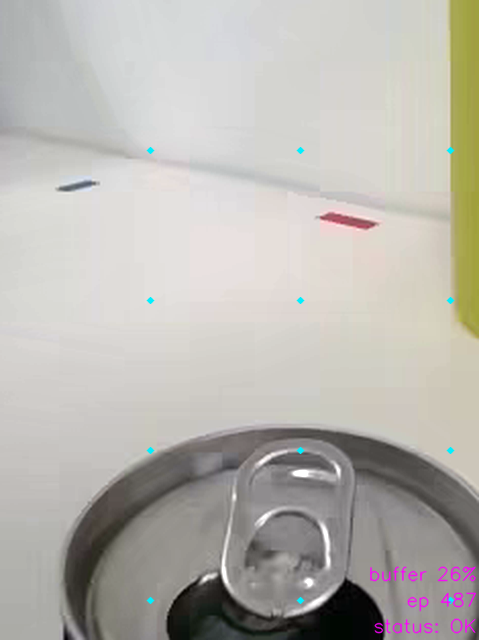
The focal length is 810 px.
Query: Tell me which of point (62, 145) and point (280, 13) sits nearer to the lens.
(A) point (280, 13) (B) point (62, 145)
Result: (A)
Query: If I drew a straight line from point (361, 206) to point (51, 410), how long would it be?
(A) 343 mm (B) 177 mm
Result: (A)
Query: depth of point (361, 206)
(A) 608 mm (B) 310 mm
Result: (A)
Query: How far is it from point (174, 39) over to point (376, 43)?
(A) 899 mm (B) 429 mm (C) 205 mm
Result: (C)
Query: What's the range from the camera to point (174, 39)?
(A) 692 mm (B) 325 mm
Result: (A)
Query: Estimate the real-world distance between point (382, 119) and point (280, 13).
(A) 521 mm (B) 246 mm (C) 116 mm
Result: (C)
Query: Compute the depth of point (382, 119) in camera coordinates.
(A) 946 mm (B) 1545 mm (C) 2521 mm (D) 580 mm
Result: (D)
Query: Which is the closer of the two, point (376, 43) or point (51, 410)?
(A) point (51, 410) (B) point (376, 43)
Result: (A)
